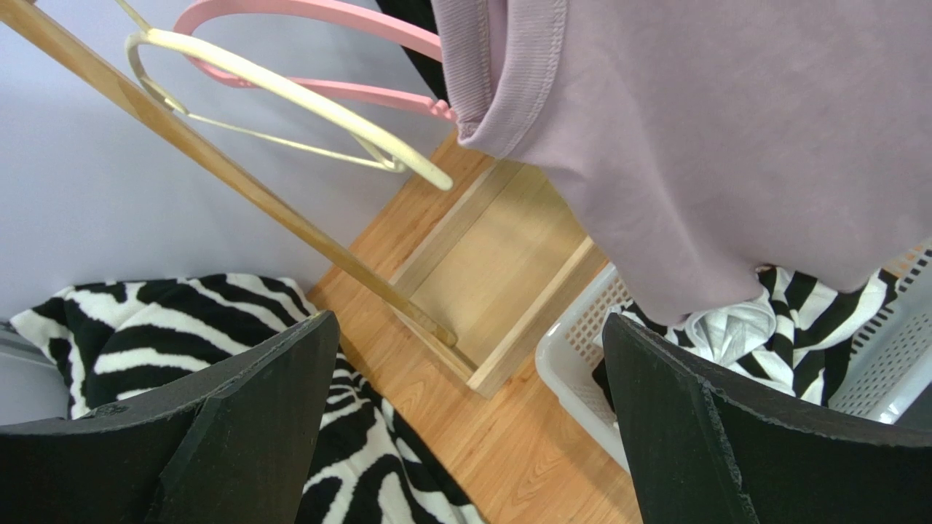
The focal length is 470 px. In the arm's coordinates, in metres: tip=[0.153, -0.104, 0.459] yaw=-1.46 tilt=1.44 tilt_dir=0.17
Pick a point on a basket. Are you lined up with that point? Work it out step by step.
Basket: at (888, 377)
Spot straight below the gripper: (657, 488)
Error right in the image ≈ 0.211 m
Error up in the image ≈ 0.068 m
Image right, in the arm's axes = (cos(yaw), sin(yaw)) = (cos(-1.46), sin(-1.46)) = (0.111, -0.994)
Image up, in the arm's axes = (-sin(yaw), cos(yaw)) = (0.994, 0.111)
Move = error right × image right + error up × image up = 0.211 × (0.111, -0.994) + 0.068 × (0.994, 0.111) = (0.091, -0.202) m
Target = tip + move = (0.153, -0.104) + (0.091, -0.202) = (0.244, -0.306) m
Length of the move = √(0.091² + (-0.202)²) = 0.222 m
Lined up (within 0.02 m)? 0.222 ≥ 0.02, so no
